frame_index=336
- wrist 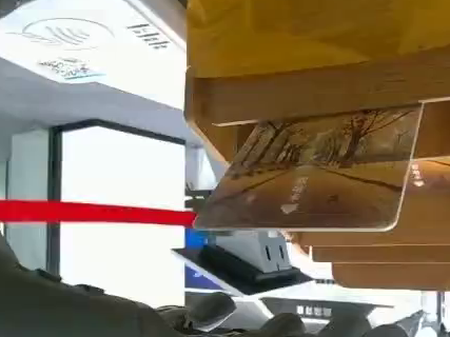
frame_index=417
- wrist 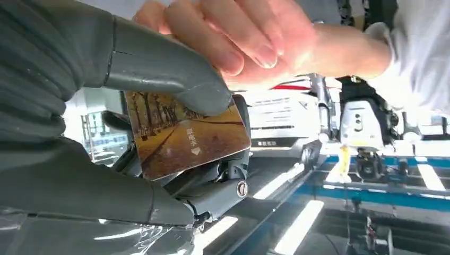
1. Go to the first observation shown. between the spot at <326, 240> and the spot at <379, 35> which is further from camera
the spot at <326, 240>
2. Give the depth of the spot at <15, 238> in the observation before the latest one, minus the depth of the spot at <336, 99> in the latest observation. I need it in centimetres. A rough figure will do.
183 cm
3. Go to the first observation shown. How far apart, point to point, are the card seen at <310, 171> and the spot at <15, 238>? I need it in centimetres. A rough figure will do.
401 cm
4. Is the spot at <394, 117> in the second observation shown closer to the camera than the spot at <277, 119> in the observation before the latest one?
no
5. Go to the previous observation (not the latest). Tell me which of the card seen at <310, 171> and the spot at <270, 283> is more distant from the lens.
the spot at <270, 283>
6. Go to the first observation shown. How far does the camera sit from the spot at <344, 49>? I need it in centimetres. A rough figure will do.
14 cm
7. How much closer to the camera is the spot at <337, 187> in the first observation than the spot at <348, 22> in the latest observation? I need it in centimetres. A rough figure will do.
173 cm
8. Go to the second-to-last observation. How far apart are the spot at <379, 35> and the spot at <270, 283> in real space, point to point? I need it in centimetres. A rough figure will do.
133 cm
